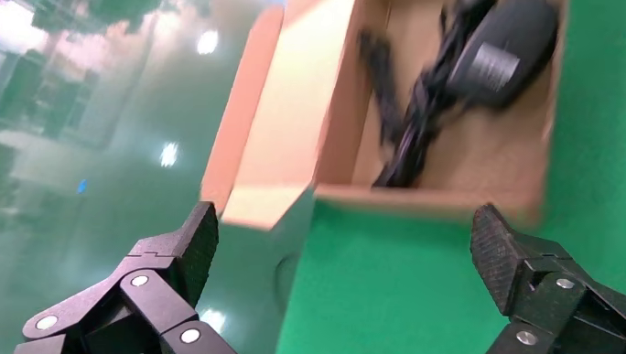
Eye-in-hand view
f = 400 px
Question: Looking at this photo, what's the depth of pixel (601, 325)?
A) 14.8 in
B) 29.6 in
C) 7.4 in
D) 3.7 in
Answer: D

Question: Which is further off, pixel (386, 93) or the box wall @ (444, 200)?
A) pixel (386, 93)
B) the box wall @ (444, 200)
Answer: A

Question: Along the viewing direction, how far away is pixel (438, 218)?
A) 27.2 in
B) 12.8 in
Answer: B

